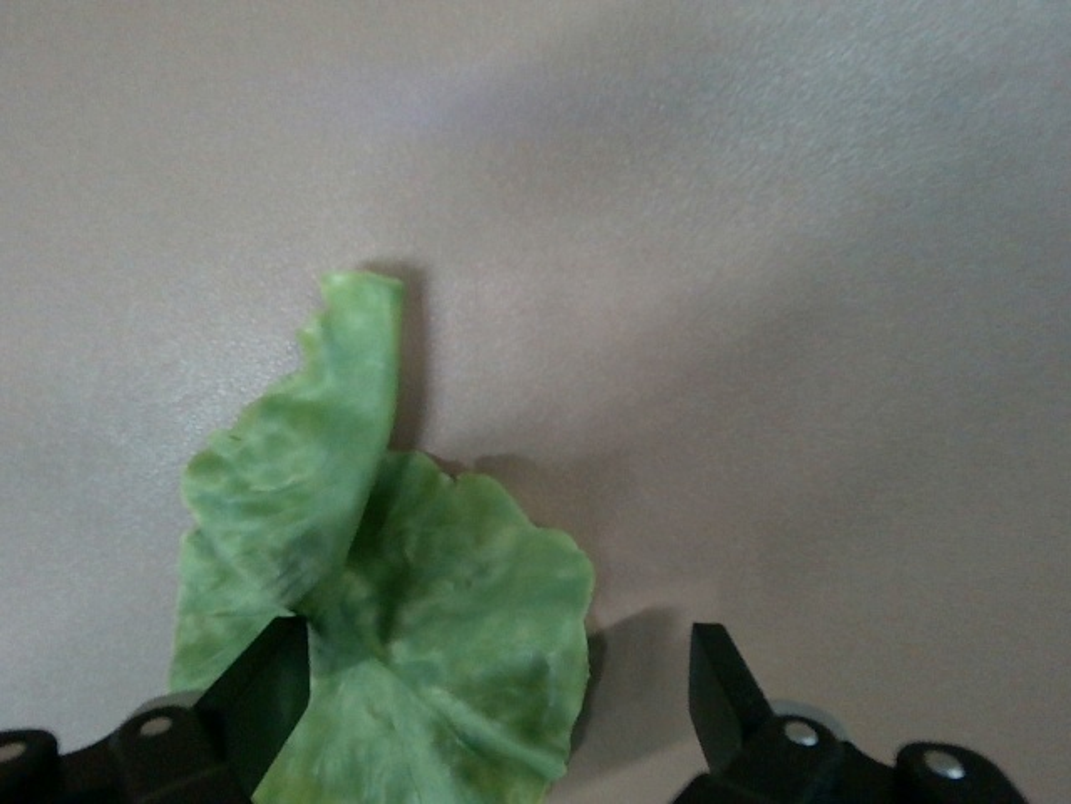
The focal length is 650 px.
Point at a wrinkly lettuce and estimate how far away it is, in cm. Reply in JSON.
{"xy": [444, 603], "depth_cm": 15.1}
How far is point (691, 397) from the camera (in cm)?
14.7
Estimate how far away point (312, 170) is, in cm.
13.8
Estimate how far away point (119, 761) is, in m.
0.099
